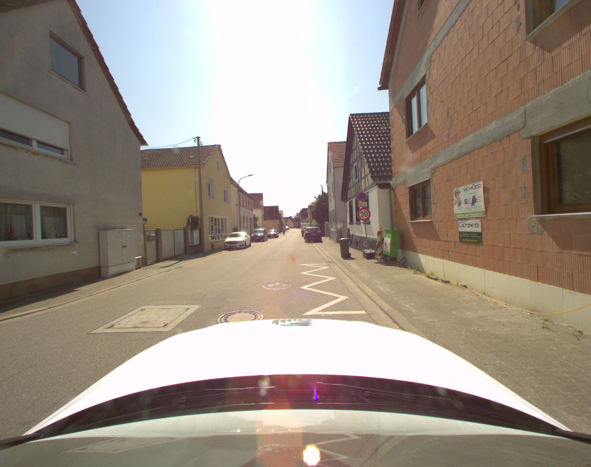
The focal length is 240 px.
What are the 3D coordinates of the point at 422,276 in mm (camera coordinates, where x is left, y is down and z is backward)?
(-3472, 1163, -6821)

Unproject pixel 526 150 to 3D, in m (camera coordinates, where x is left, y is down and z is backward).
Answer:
(-3.67, -1.32, -3.96)

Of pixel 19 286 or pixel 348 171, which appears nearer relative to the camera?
pixel 19 286

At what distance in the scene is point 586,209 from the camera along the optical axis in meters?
3.34

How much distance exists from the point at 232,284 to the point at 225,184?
19.3m

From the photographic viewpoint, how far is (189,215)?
61.1 ft

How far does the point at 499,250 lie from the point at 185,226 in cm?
1673

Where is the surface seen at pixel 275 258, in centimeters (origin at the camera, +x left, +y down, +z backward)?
(104, 126, -1275)

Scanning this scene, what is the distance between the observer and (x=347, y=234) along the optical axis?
1747 centimetres

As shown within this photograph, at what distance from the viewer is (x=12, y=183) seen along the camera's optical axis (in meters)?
6.18

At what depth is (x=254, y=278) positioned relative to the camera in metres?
7.57

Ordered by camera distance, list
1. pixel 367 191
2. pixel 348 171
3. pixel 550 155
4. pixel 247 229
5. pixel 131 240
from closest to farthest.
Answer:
pixel 550 155, pixel 131 240, pixel 367 191, pixel 348 171, pixel 247 229

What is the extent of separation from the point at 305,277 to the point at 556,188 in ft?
18.4

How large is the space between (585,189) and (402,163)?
229 inches

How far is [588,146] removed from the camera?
332cm

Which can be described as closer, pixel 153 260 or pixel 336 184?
pixel 153 260

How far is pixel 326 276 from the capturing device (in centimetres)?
751

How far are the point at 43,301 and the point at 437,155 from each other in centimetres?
1085

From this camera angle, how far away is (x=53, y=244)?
289 inches

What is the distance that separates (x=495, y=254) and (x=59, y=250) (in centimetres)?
1148

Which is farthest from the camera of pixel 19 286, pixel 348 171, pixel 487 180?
pixel 348 171

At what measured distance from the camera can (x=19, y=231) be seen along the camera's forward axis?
263 inches

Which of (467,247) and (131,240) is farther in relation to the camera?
(131,240)
